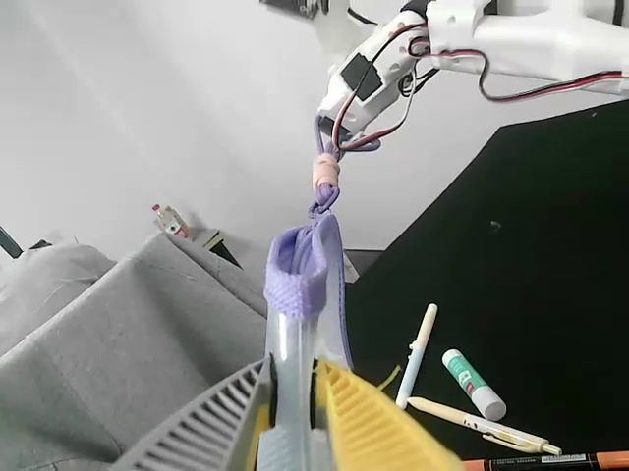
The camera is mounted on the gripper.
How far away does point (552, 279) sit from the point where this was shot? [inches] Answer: Maybe 18.4 in.
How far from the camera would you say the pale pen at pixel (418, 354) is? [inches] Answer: Roughly 19.2 in.
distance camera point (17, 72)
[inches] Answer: Point (17, 72) sits about 71.0 in away.
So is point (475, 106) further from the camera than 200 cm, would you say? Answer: No
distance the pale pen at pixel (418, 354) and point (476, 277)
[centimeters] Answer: The distance is about 13.1 cm.
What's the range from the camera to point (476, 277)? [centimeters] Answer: Around 54.8 cm.
